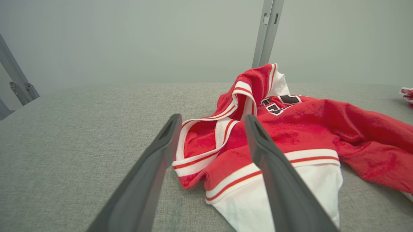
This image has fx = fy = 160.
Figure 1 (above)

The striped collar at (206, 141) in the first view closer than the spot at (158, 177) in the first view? No
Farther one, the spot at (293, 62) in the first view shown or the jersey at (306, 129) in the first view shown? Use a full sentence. Of the spot at (293, 62) in the first view shown and the jersey at (306, 129) in the first view shown, the one with the larger depth is the spot at (293, 62) in the first view shown.
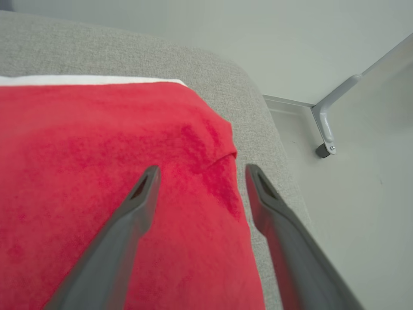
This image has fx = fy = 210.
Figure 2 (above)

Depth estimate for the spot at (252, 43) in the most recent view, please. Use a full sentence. The camera sees the spot at (252, 43) in the most recent view at a depth of 22.6 inches.
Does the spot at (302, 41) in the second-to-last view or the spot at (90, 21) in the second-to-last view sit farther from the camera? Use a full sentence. Of the two, the spot at (302, 41) in the second-to-last view and the spot at (90, 21) in the second-to-last view, the farther is the spot at (302, 41) in the second-to-last view.
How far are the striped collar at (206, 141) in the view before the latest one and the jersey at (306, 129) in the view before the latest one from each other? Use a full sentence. The straight-line distance between the striped collar at (206, 141) in the view before the latest one and the jersey at (306, 129) in the view before the latest one is 5.1 inches.
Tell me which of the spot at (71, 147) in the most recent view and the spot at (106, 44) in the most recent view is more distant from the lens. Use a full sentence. Between the spot at (106, 44) in the most recent view and the spot at (71, 147) in the most recent view, the one that lies farther from the camera is the spot at (106, 44) in the most recent view.
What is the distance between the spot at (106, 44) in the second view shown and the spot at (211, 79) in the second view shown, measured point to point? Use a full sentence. The 3D distance between the spot at (106, 44) in the second view shown and the spot at (211, 79) in the second view shown comes to 4.6 inches.
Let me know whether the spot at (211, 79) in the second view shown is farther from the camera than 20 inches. No
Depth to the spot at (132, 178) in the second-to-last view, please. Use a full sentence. The camera depth at the spot at (132, 178) in the second-to-last view is 2.5 inches.
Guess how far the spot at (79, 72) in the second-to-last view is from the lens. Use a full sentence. The spot at (79, 72) in the second-to-last view has a depth from the camera of 25.4 inches.
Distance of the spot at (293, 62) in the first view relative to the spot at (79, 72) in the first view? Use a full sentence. As the crow flies, the spot at (79, 72) in the first view to the spot at (293, 62) in the first view is 35.9 inches.
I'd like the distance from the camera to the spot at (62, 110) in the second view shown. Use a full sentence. The spot at (62, 110) in the second view shown appears at a camera distance of 5.3 inches.
